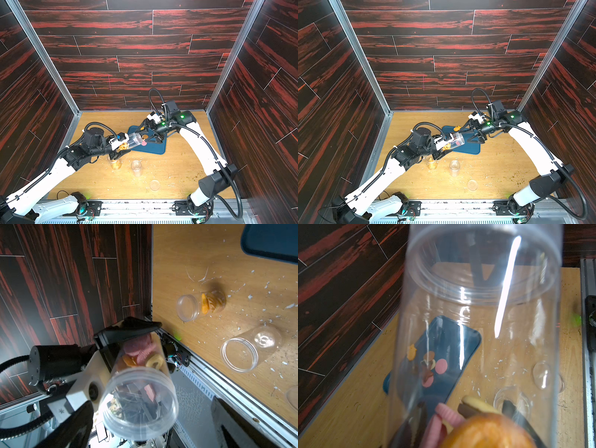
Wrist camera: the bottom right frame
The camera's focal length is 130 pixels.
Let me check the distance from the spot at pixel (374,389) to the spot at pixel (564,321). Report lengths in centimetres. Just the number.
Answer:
65.0
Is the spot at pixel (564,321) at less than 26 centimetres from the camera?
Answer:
no
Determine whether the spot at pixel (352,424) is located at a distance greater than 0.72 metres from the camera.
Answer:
no
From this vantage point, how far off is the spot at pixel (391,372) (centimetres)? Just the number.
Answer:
44.7
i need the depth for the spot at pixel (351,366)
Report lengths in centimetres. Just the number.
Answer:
53.4
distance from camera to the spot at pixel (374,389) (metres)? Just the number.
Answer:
0.441
